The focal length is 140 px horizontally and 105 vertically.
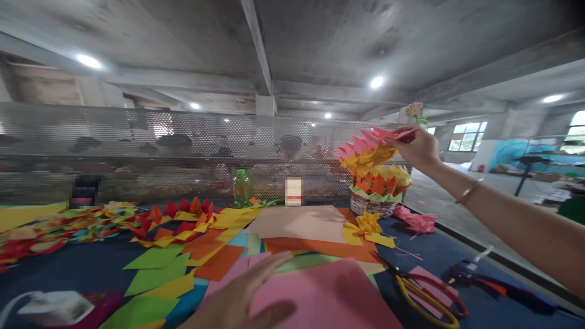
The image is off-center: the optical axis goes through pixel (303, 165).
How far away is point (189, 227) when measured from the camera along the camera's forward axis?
40.1 centimetres

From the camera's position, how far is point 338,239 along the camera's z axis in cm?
40.5

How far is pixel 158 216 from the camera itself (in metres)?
0.46

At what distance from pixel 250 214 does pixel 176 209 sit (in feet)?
0.82

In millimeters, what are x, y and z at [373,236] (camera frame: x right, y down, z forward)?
(212, 285, 431)

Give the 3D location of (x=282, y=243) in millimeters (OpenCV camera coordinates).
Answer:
(-54, 273, 376)

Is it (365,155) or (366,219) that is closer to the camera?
(365,155)

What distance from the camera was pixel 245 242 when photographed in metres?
0.38

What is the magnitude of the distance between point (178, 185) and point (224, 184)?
0.853 feet

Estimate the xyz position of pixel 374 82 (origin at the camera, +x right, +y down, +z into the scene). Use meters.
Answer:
(1.845, -2.852, 3.737)

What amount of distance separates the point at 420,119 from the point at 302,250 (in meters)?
0.81

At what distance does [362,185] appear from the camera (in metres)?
0.50

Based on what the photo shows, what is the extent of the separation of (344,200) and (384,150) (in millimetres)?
455

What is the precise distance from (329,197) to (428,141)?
54.4 centimetres

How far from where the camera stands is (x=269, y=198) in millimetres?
667

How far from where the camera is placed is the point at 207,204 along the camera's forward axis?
52.2cm

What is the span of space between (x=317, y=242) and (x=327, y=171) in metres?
1.21

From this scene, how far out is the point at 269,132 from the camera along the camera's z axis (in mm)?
4478

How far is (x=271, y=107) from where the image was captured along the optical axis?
4073mm
